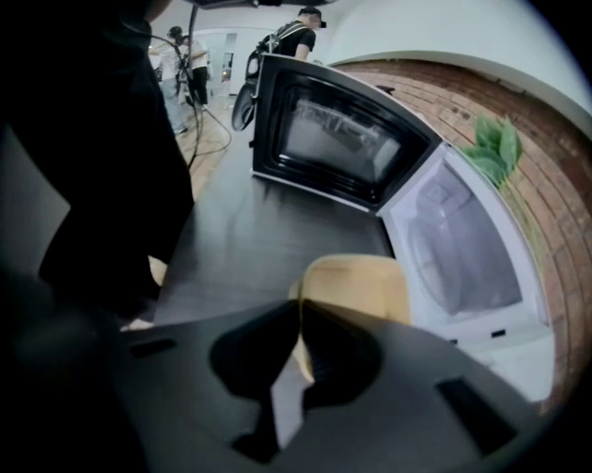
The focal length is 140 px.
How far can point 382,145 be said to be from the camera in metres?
0.217

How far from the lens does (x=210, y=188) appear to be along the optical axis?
0.276 meters

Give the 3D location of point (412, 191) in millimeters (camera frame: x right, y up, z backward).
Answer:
(266, 100, -257)

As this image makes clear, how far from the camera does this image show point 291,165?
11.76 inches

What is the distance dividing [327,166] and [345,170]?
0.041 meters

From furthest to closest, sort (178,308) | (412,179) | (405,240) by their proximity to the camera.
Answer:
(405,240) → (412,179) → (178,308)

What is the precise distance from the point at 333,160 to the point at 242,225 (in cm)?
23.1

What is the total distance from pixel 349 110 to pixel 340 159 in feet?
0.334

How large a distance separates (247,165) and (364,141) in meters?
0.280

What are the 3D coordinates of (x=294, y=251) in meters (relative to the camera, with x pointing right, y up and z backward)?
(-0.003, -0.027, -0.256)

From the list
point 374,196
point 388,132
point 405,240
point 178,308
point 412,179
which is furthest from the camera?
point 374,196

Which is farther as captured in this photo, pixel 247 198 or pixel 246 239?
pixel 247 198

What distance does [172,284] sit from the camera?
176 mm

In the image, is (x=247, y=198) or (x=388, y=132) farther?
(x=247, y=198)

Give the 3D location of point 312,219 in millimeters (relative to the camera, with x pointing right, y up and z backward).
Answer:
(35, 37, -300)

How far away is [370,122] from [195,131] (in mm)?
2917

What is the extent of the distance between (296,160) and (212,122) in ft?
10.089

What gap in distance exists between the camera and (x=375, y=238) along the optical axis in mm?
317

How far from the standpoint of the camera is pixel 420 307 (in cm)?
20.8

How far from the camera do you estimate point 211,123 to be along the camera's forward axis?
199.6 cm

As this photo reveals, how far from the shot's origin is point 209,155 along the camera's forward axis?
5.235ft

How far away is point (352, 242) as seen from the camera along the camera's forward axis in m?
0.296

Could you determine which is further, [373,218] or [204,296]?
[373,218]
